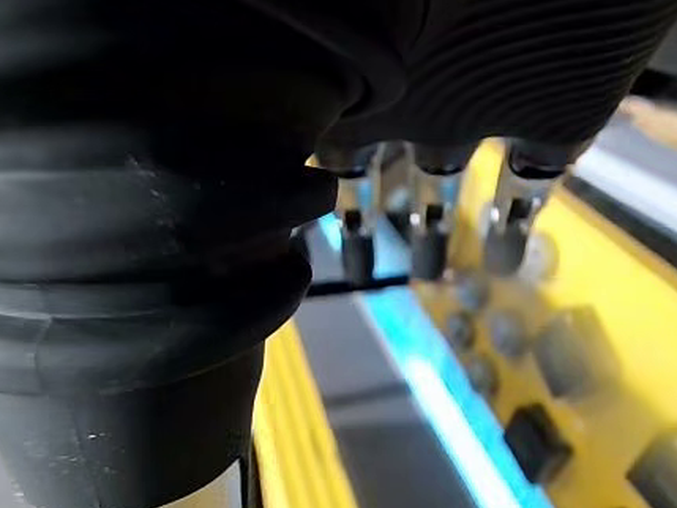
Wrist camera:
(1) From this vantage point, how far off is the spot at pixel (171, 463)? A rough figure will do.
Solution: 7 centimetres
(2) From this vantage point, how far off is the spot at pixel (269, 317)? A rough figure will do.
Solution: 7 centimetres
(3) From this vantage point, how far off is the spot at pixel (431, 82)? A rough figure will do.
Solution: 8 centimetres
